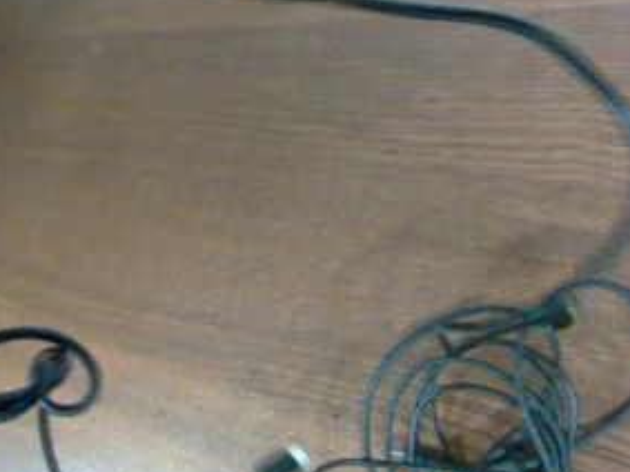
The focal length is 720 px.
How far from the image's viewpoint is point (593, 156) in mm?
446

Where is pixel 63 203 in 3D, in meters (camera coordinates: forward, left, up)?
(0.628, 0.226, 0.031)

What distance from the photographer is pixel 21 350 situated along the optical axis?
23.47 inches

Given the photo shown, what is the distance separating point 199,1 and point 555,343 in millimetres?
403

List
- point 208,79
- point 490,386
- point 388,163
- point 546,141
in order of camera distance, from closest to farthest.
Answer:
point 490,386 < point 546,141 < point 388,163 < point 208,79

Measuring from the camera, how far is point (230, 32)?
60.1 cm

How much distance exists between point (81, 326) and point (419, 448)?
0.294 metres

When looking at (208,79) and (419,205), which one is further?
(208,79)

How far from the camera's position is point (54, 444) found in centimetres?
54.7

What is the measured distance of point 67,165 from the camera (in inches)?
25.19

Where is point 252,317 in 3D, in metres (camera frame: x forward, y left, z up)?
(0.506, 0.045, -0.057)

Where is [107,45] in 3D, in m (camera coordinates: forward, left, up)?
(0.666, 0.193, 0.178)

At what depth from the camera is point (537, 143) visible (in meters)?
0.462

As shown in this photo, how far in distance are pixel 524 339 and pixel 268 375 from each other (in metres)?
0.160

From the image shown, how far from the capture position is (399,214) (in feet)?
1.590

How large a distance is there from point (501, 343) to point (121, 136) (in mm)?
363

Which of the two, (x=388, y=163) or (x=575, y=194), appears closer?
(x=575, y=194)

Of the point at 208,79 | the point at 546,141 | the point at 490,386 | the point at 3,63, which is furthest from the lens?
the point at 3,63

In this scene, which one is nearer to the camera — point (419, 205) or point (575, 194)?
point (575, 194)

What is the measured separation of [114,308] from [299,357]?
0.172 metres

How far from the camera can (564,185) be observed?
17.63 inches

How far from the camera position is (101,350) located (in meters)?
0.556

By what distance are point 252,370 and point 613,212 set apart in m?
0.232
